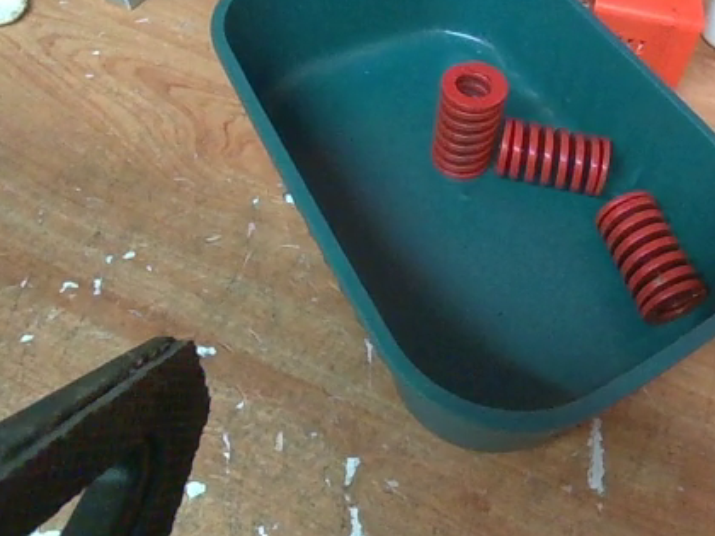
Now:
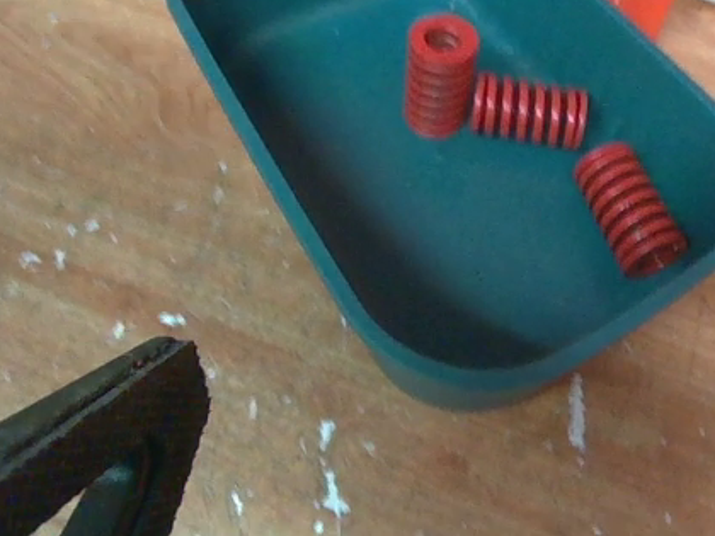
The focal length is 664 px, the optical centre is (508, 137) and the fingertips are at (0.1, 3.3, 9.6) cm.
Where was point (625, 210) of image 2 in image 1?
[645, 257]
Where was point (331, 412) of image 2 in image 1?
[356, 448]
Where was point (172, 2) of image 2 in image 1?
[217, 40]
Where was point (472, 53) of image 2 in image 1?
[501, 99]
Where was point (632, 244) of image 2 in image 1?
[652, 290]
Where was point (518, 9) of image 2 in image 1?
[544, 57]
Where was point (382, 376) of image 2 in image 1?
[406, 413]
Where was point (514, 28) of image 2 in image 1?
[540, 75]
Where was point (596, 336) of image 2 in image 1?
[618, 381]
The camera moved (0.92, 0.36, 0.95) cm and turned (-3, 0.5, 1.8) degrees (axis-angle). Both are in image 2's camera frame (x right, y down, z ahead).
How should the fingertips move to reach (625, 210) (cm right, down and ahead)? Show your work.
In image 1: (645, 257)
Lens distortion: small, but there's too little parallax to triangulate reliably
Depth by eye ≈ 27.3 cm
Right of the camera = (x - centre x) × depth / focal length = (625 - 508) × 27.3 / 664 = 4.8 cm
Down from the camera = (y - centre y) × depth / focal length = (210 - 137) × 27.3 / 664 = 3.0 cm
Offset = (right, down, depth) - fingertips = (4.8, 3.0, 27.3) - (0.1, 3.3, 9.6) = (4.7, -0.3, 17.7) cm
Would the fingertips close on that exact spot? no
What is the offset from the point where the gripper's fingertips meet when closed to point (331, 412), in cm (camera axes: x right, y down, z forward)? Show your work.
In image 1: (356, 448)
Lens distortion: small
Without the rotation = (356, 448) rotated by (3, -0.5, -1.8) degrees = (363, 412)
Disparity in x = 363 - 331 = 32 px
Pixels from centre = 363 - 508 = -145 px
Depth = (focal length × move right - pixels from centre × move ahead) / disparity = (664 × 0.92 - (-145) × 0.95) / 32 = (610.88 - (-137.75)) / 32 = 748.63 / 32 = 23.4 cm
Right of the camera = (x - centre x) × depth / focal length = (331 - 508) × 23.4 / 664 = -6.2 cm
Down from the camera = (y - centre y) × depth / focal length = (412 - 137) × 23.4 / 664 = 9.7 cm
Offset = (right, down, depth) - fingertips = (-6.2, 9.7, 23.4) - (0.1, 3.3, 9.6) = (-6.3, 6.4, 13.8) cm
Would the fingertips close on that exact spot? no
